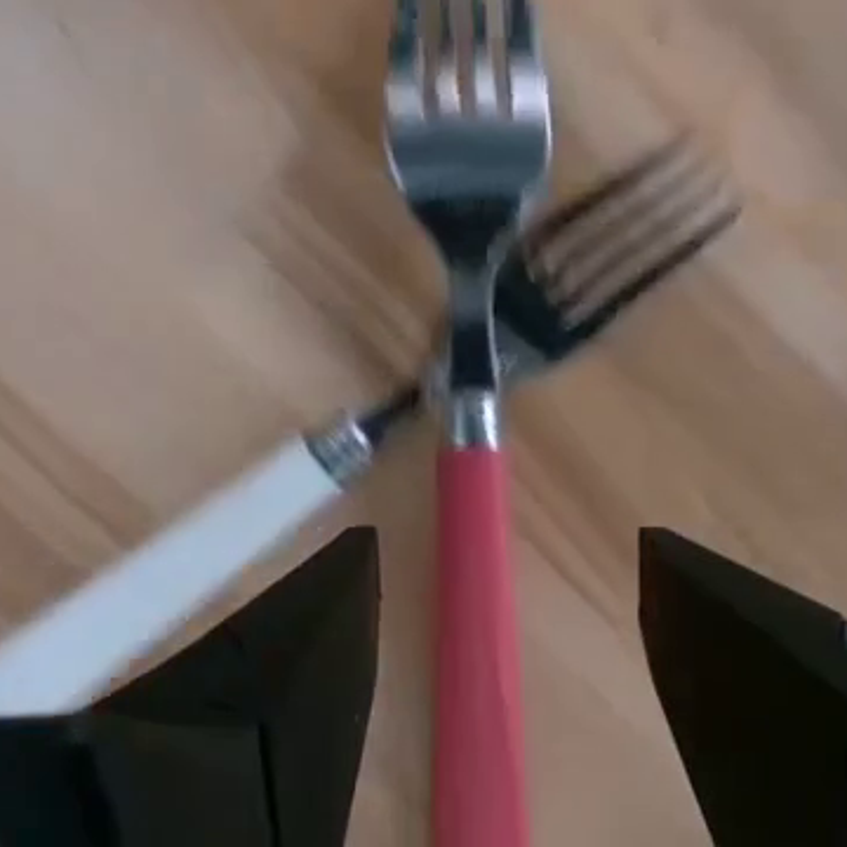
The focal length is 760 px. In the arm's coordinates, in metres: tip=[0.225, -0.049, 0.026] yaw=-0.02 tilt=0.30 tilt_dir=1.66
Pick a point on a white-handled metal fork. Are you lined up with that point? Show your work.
White-handled metal fork: at (231, 530)
Going straight down, the gripper lands at: (506, 512)
Gap right in the picture ≈ -0.052 m
Gap up in the picture ≈ -0.004 m
Picture right, in the arm's axes = (cos(yaw), sin(yaw)) = (cos(-0.02), sin(-0.02)) = (1.000, -0.020)
Picture up, in the arm's axes = (-sin(yaw), cos(yaw)) = (0.020, 1.000)
Move = gap right * picture right + gap up * picture up = -0.052 * (1.000, -0.020) + (-0.004) * (0.020, 1.000) = (-0.052, -0.003) m
Goal = tip + move = (0.225, -0.049) + (-0.052, -0.003) = (0.173, -0.052) m
Length of the move = sqrt((-0.052)^2 + (-0.003)^2) = 0.052 m
Lined up (within 0.02 m)? 0.052 >= 0.02, so no
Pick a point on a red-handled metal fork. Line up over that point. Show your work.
Red-handled metal fork: at (474, 471)
Going straight down, the gripper lands at: (506, 512)
Gap right in the picture ≈ -0.006 m
Gap up in the picture ≈ 0.007 m
Picture right, in the arm's axes = (cos(yaw), sin(yaw)) = (cos(-0.02), sin(-0.02)) = (1.000, -0.020)
Picture up, in the arm's axes = (-sin(yaw), cos(yaw)) = (0.020, 1.000)
Move = gap right * picture right + gap up * picture up = -0.006 * (1.000, -0.020) + 0.007 * (0.020, 1.000) = (-0.006, 0.007) m
Goal = tip + move = (0.225, -0.049) + (-0.006, 0.007) = (0.219, -0.042) m
Length of the move = sqrt((-0.006)^2 + 0.007^2) = 0.009 m
Lined up before moving (within 0.02 m)? 0.009 < 0.02, so yes
